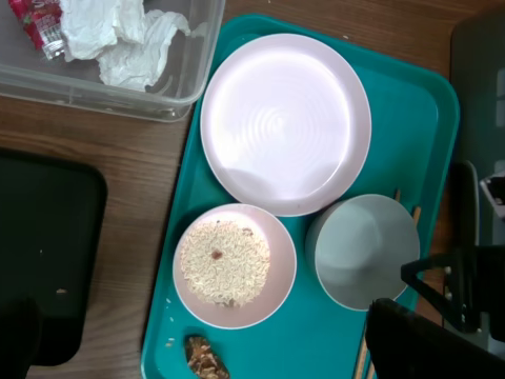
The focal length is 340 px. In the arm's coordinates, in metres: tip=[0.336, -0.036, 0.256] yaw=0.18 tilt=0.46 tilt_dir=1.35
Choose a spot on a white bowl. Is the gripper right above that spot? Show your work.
White bowl: at (236, 317)
Going straight down, the gripper lands at: (155, 213)
Gap right in the image ≈ 0.079 m
Gap up in the image ≈ -0.102 m
Image right, in the arm's axes = (cos(yaw), sin(yaw)) = (cos(0.18), sin(0.18)) = (0.984, 0.179)
Image up, in the arm's axes = (-sin(yaw), cos(yaw)) = (-0.179, 0.984)
Move = gap right * image right + gap up * image up = 0.079 * (0.984, 0.179) + (-0.102) * (-0.179, 0.984) = (0.096, -0.086) m
New position = tip + move = (0.336, -0.036) + (0.096, -0.086) = (0.432, -0.122) m
Length of the move = sqrt(0.096^2 + (-0.086)^2) = 0.129 m
Lined up (within 0.02 m)? 0.129 >= 0.02, so no
